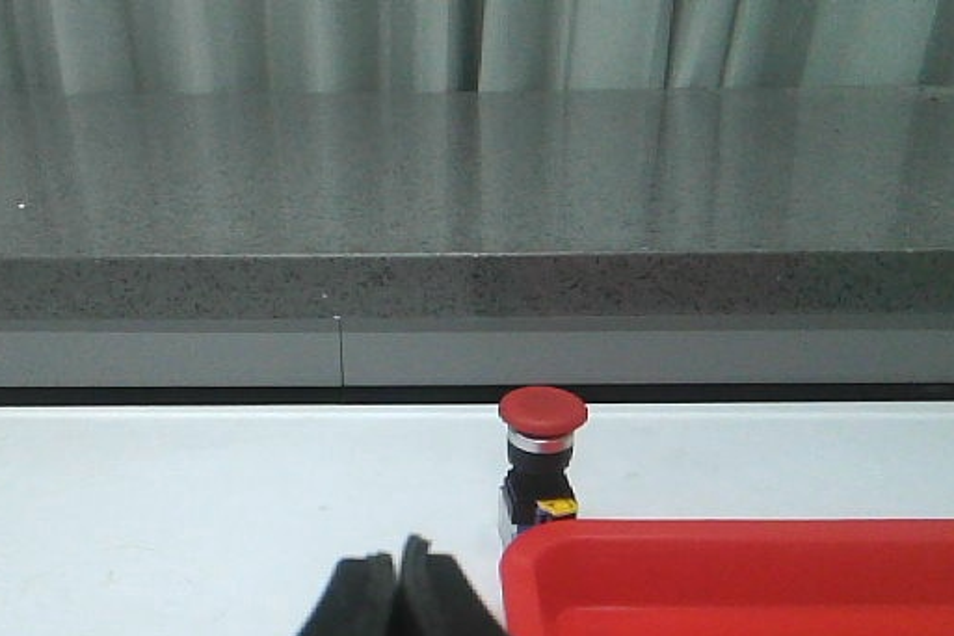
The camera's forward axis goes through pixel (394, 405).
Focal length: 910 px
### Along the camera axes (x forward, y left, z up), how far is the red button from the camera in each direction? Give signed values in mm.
393, -61, -2

